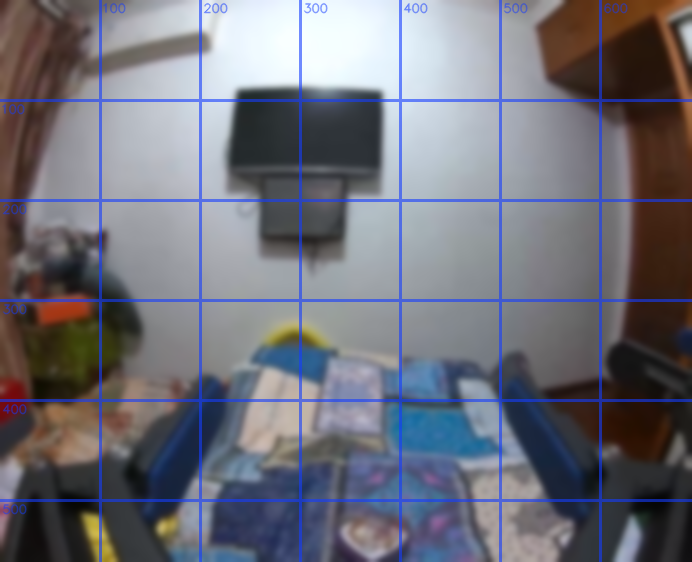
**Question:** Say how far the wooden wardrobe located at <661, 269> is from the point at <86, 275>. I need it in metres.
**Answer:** 3.05

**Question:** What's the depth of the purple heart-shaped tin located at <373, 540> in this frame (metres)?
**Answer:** 0.33

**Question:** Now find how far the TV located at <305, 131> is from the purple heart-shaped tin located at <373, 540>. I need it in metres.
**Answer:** 1.56

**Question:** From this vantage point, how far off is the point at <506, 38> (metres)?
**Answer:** 1.55

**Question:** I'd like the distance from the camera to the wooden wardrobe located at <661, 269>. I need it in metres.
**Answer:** 1.37

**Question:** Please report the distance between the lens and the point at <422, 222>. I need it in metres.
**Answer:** 1.65

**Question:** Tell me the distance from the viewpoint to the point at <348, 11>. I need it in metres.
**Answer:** 1.48

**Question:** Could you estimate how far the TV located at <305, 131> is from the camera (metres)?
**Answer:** 1.50

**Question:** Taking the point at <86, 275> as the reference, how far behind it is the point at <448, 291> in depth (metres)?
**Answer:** 0.43

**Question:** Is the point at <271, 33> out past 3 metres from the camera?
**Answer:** No

